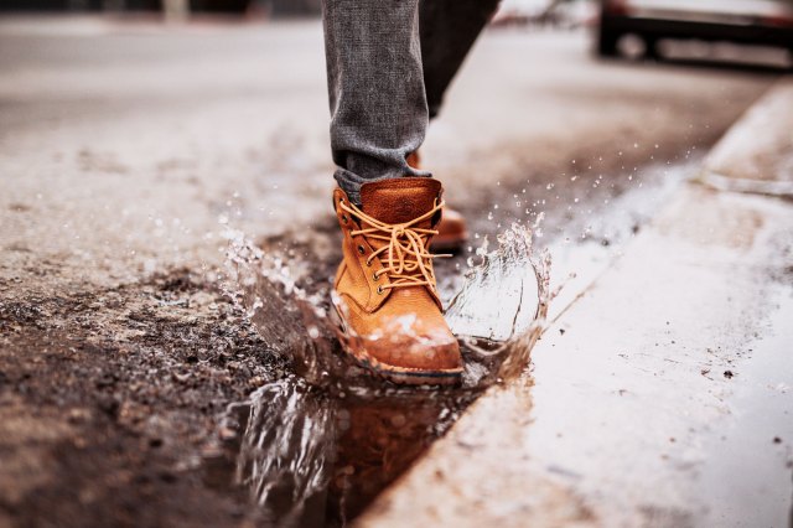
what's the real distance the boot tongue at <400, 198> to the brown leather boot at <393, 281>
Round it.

Estimated: 0.1 meters.

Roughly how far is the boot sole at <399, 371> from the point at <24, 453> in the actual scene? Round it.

My estimate is 0.4 meters.

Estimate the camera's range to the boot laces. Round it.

About 1.3 meters.

